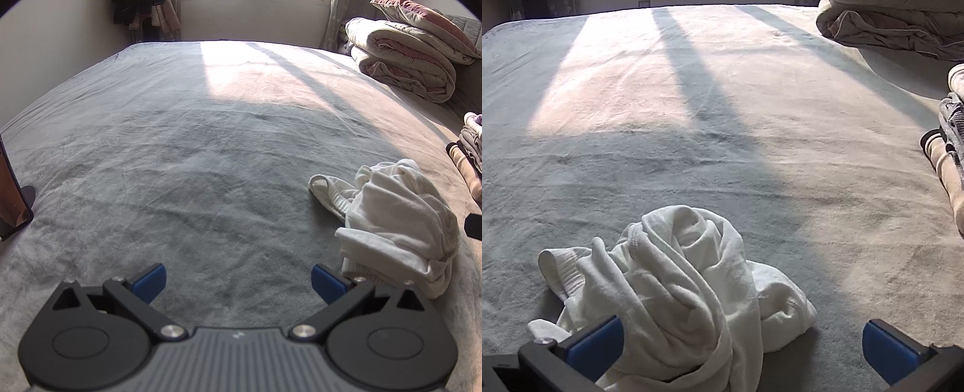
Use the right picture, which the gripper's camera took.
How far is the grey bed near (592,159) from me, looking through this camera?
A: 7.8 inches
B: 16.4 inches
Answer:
B
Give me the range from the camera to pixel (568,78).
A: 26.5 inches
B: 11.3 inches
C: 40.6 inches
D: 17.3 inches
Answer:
A
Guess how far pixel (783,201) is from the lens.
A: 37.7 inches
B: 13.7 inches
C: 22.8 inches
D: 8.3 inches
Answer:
B
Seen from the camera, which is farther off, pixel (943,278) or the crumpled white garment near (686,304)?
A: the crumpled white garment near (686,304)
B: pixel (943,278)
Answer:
B
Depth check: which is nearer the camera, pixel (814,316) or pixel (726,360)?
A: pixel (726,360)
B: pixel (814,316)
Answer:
A
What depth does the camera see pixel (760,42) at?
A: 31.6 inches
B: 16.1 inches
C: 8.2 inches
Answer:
A
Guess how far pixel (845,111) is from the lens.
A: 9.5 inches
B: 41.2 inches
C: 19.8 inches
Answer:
C
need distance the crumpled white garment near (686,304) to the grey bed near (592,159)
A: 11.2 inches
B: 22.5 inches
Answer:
A
